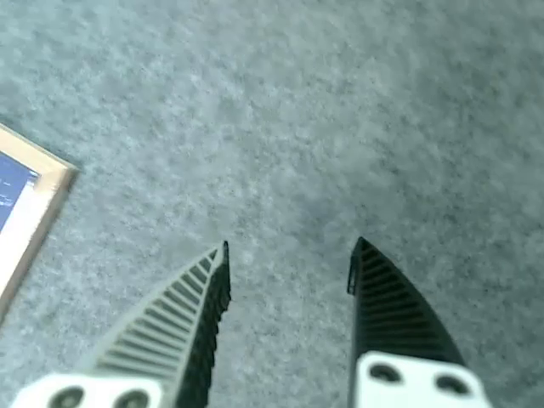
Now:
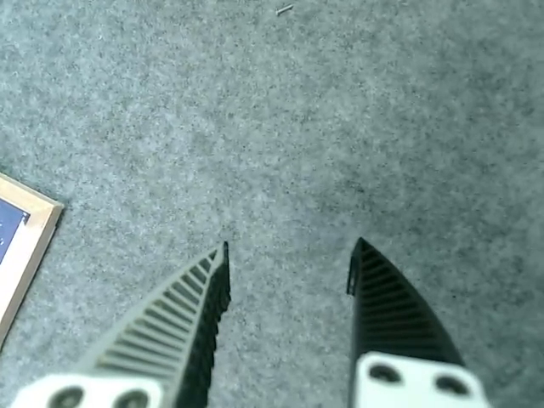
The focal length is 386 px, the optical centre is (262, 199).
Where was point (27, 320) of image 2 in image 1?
[32, 288]
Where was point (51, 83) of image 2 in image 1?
[66, 32]
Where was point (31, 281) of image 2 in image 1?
[38, 247]
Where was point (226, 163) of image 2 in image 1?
[254, 134]
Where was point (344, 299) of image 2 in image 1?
hidden
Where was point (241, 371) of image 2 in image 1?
[257, 352]
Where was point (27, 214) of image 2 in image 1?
[35, 174]
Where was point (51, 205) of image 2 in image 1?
[62, 166]
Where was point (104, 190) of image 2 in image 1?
[120, 154]
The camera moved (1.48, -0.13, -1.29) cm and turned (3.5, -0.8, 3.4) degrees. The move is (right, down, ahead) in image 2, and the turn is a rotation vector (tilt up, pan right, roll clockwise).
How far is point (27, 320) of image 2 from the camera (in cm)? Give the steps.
Match in image 1: (32, 288)
Lens distortion: small
Without the rotation = (32, 288) rotated by (-3.5, 0.8, -3.4) degrees = (42, 326)
Disparity in x = 42 - 27 = 15 px
Pixels from centre = 42 - 262 = -220 px
Depth = (focal length × move right - pixels from centre × move ahead) / disparity = (386 × 1.48 - (-220) × (-1.29)) / 15 = (571.28 - 283.8) / 15 = 287.48 / 15 = 19.2 cm
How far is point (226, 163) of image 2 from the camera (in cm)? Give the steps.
Match in image 1: (254, 134)
Lens distortion: small
Without the rotation = (254, 134) rotated by (-3.5, 0.8, -3.4) degrees = (256, 158)
Disparity in x = 256 - 226 = 30 px
Pixels from centre = 256 - 262 = -6 px
Depth = (focal length × move right - pixels from centre × move ahead) / disparity = (386 × 1.48 - (-6) × (-1.29)) / 30 = (571.28 - 7.74) / 30 = 563.54 / 30 = 18.8 cm
